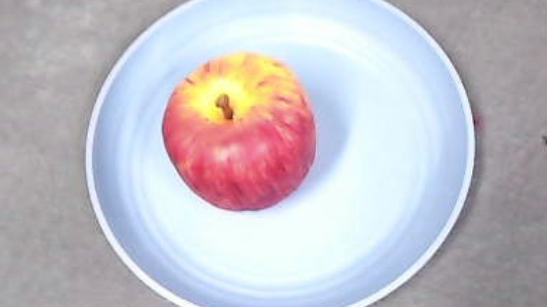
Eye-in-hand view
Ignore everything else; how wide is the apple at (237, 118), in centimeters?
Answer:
I'd put it at 6.9 cm.
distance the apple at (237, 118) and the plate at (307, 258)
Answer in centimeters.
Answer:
It comes to 8.7 cm.
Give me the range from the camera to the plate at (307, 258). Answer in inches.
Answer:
I'd estimate 13.2 in.
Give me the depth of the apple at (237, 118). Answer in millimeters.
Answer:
Estimated at 290 mm.
